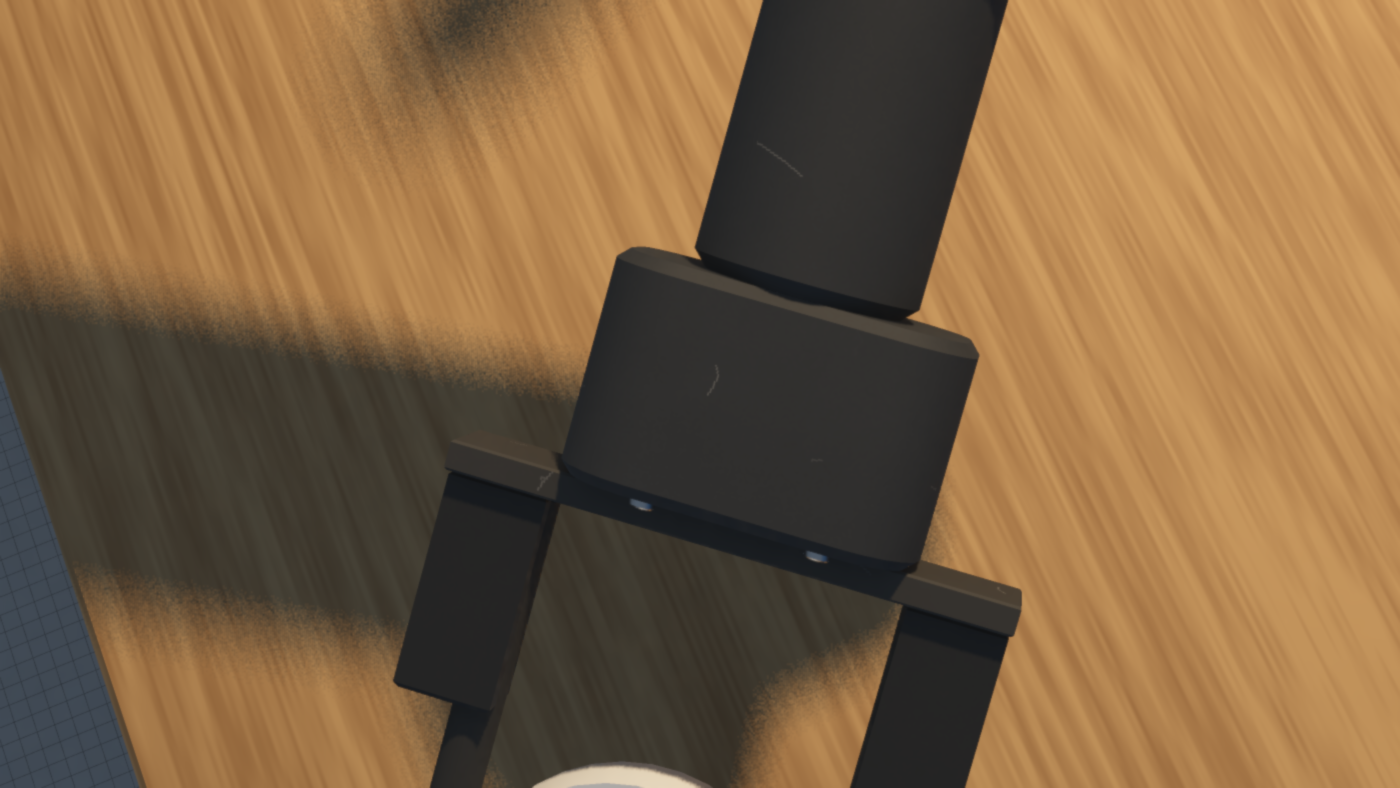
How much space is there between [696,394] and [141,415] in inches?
8.58

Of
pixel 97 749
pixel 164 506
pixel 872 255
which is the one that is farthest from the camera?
pixel 97 749

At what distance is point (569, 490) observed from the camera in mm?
469

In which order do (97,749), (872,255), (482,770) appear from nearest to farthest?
1. (872,255)
2. (482,770)
3. (97,749)

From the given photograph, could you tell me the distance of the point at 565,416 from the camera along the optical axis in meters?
0.616

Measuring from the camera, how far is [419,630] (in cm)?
47.7

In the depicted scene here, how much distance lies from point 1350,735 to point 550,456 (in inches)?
8.50

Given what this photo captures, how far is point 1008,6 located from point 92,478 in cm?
26.3

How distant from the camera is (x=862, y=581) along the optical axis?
0.463 metres

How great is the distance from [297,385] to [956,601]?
223 mm

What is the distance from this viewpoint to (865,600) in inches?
23.49

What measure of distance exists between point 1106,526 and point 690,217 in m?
0.131

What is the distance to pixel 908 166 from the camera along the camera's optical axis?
17.73 inches

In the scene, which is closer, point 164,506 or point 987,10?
point 987,10

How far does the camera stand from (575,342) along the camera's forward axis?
24.49 inches

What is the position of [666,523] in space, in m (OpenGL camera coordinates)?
(-0.006, -0.024, -0.467)

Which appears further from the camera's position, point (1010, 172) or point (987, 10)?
point (1010, 172)

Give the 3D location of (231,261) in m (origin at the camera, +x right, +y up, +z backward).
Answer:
(-0.120, 0.034, -0.634)

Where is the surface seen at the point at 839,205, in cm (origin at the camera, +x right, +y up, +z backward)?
(2.5, 3.4, -44.8)

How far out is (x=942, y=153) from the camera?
1.493 ft

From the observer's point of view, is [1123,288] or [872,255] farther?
[1123,288]

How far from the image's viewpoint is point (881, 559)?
45.4cm
